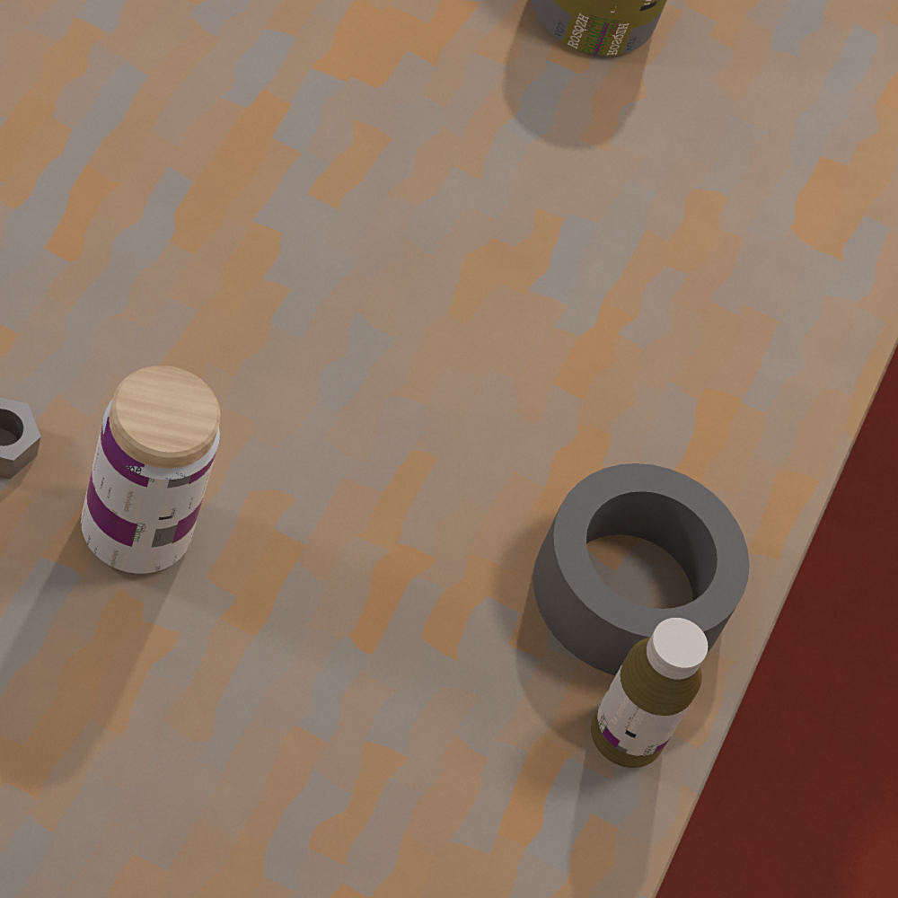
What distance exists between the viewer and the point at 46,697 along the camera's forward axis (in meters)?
1.613

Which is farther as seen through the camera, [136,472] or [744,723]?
[744,723]

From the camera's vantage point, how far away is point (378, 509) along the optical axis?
67.84 inches

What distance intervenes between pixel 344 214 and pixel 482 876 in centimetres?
43.8

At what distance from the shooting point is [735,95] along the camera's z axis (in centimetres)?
195.4

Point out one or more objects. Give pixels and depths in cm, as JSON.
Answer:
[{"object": "jar", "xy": [151, 469], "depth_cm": 157.7}]

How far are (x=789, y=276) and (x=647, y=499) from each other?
235 millimetres

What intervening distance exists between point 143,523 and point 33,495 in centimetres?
9.3

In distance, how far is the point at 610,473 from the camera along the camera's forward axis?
1712 millimetres

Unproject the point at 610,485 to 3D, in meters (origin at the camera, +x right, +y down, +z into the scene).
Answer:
(0.091, 0.021, 1.708)

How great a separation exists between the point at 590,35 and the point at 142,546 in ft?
1.634

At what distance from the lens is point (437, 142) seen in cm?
187.8

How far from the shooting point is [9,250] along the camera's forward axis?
1764 millimetres

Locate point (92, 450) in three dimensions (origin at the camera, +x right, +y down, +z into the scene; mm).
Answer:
(-200, 1, 1703)

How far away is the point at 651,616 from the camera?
5.469 ft

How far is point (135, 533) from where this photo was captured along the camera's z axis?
1.625 metres

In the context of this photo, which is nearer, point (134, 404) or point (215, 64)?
point (134, 404)
